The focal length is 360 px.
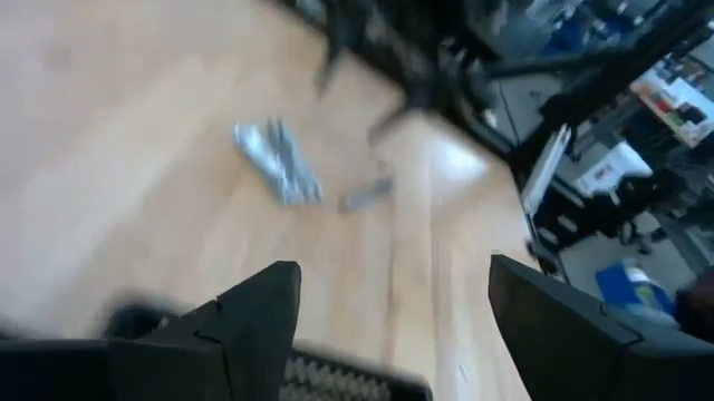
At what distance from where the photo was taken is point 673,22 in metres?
0.454

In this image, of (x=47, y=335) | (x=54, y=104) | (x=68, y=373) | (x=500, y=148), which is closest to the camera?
(x=68, y=373)

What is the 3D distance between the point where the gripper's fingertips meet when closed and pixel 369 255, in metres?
0.197

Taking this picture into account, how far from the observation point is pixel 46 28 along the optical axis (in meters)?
0.260

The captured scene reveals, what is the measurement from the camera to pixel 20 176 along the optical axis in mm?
193

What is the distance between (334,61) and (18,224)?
21.2 centimetres

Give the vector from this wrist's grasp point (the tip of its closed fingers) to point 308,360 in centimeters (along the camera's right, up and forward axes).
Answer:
(-3.4, -5.4, 5.9)

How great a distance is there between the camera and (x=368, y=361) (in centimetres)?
24.3

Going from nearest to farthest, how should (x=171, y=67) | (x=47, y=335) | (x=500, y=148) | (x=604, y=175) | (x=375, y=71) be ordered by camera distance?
1. (x=47, y=335)
2. (x=171, y=67)
3. (x=375, y=71)
4. (x=500, y=148)
5. (x=604, y=175)

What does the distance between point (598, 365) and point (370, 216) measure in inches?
10.85

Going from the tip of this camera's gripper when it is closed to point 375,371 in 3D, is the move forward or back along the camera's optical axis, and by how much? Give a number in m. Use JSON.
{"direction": "forward", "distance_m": 0.071}

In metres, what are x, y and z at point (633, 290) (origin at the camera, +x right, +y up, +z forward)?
(1.846, -0.582, 2.416)

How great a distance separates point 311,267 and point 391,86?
0.376m

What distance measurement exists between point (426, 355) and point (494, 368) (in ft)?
0.250

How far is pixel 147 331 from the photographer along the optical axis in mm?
138

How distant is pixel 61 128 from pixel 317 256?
7.19 inches

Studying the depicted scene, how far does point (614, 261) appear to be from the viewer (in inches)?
117.14

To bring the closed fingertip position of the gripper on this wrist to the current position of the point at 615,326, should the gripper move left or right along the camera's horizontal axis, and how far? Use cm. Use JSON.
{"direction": "right", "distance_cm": 3.6}

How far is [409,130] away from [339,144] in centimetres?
14.9

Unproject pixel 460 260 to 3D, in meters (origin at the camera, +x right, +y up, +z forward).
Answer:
(0.104, -0.058, 0.374)

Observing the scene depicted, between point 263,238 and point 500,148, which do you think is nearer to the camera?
point 263,238

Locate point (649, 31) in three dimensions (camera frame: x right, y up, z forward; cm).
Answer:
(37.8, 22.5, 46.6)

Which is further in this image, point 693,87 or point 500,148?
point 693,87

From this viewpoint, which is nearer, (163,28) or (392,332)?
(392,332)

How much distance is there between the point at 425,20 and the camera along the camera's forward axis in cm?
27.4

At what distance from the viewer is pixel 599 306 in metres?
0.072

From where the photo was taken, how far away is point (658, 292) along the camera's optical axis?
96.05 inches
